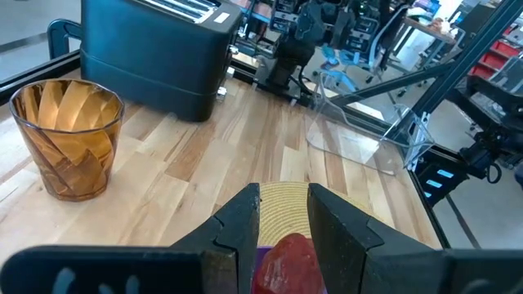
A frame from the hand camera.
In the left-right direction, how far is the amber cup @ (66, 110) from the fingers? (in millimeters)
Best guess: 231 mm to the left.
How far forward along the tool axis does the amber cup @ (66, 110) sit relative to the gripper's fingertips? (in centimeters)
19.3 cm forward.
